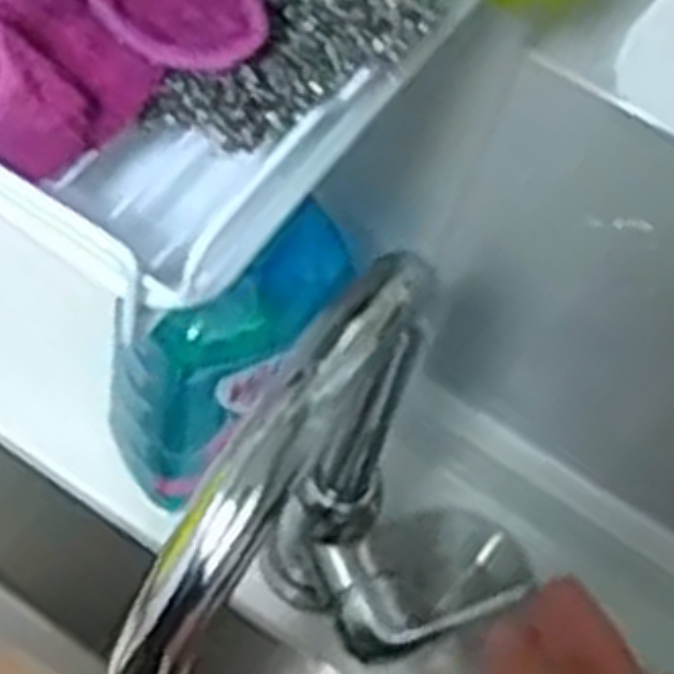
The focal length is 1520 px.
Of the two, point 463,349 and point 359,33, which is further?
point 463,349

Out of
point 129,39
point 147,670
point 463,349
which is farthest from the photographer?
point 463,349

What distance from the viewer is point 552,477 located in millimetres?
784

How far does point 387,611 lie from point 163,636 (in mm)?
272

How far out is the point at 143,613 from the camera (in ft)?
1.387

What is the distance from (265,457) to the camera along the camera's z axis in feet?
1.371

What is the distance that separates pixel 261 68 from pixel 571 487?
0.430 metres

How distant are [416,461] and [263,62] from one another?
0.384 meters

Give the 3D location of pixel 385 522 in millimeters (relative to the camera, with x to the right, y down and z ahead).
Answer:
(23, 91, 766)

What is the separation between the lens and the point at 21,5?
39.4 cm

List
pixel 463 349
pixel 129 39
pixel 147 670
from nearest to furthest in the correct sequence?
pixel 129 39, pixel 147 670, pixel 463 349

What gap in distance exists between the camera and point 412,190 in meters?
0.647

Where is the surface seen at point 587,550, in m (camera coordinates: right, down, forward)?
(0.123, 0.105, 0.778)

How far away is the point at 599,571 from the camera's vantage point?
77.7 centimetres

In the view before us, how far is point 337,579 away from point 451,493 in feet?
0.329

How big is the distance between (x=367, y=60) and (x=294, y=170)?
0.126 feet

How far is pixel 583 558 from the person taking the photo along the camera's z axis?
2.550ft

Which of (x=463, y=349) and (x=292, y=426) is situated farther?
(x=463, y=349)

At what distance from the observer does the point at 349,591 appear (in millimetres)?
683

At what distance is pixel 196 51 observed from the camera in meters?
0.388

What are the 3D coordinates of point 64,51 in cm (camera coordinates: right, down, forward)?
(-7.3, -7.7, 40.1)
